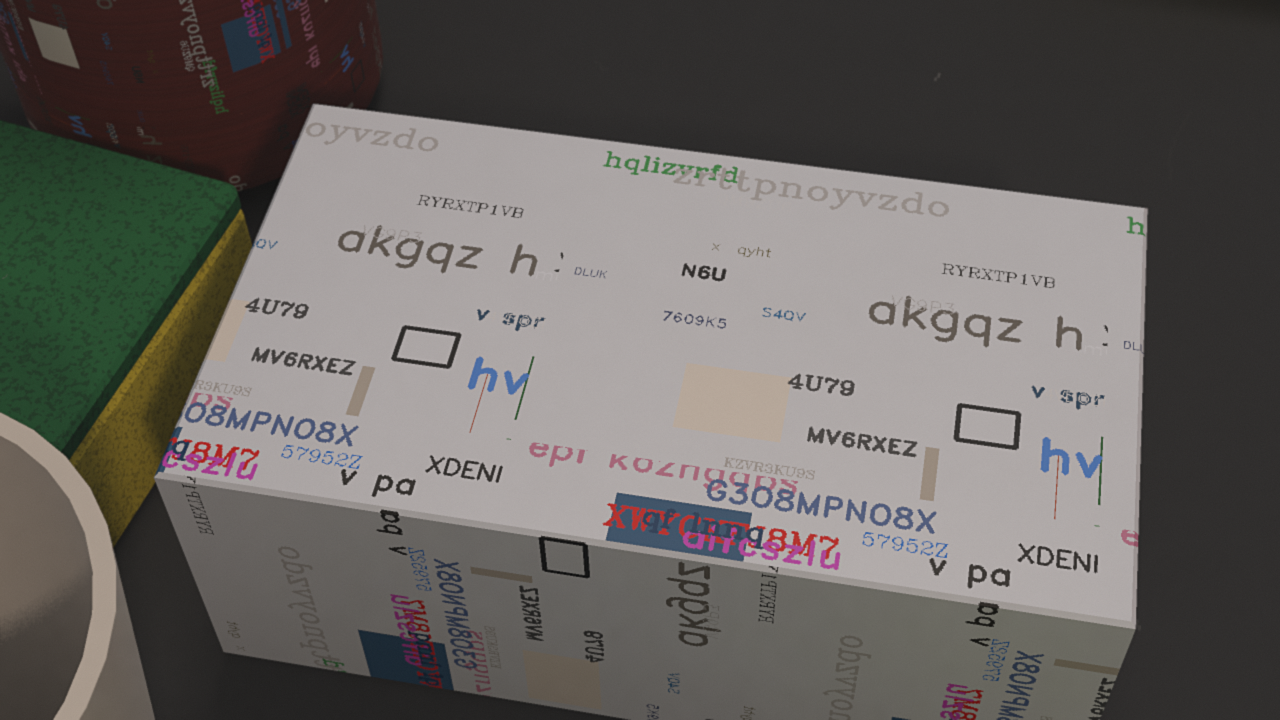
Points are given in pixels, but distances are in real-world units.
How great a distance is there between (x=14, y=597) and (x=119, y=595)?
0.054 metres

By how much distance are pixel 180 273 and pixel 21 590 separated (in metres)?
0.099

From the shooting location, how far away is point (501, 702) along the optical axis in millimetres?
349

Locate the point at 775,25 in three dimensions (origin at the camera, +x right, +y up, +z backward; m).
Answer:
(0.034, 0.085, -0.465)

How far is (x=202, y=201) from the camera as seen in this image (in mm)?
377

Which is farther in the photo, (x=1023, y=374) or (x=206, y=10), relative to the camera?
(x=206, y=10)

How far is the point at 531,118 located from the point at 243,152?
71 mm

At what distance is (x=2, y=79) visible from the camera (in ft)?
1.501

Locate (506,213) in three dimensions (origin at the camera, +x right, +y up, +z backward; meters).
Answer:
(-0.025, 0.027, -0.343)

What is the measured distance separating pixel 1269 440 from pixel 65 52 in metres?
0.268

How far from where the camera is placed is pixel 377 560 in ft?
1.037

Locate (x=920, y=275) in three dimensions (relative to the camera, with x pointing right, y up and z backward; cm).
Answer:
(5.1, 1.5, -33.2)

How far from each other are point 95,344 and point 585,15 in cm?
16.9

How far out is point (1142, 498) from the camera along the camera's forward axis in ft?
1.231

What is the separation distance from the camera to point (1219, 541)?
368 millimetres

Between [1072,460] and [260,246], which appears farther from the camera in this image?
[260,246]

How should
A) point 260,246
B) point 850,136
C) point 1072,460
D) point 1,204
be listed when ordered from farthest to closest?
point 850,136 → point 1,204 → point 260,246 → point 1072,460

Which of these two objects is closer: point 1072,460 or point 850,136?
point 1072,460

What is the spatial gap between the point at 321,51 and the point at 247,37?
23 mm

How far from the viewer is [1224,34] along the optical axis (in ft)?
1.510

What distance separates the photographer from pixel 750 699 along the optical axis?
330 mm

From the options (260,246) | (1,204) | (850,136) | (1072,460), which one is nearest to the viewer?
(1072,460)

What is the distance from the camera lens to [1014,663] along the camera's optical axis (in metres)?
0.303
